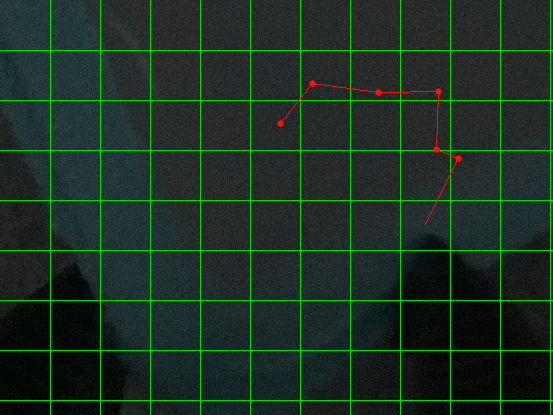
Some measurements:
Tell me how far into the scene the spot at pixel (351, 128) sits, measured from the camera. ~16.3 centimeters
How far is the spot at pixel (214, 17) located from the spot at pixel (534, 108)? ~7.0 centimeters
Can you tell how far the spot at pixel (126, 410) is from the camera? ~18.1 centimeters
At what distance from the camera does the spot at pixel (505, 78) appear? ~17.0 centimeters
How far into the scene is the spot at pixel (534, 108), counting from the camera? ~17.2 centimeters
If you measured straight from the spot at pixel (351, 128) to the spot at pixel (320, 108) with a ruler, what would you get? ~0.7 centimeters
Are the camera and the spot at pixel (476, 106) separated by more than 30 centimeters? nope
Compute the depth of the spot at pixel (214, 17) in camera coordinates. ~15.4 centimeters
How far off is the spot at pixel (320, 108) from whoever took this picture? ~16.1 centimeters
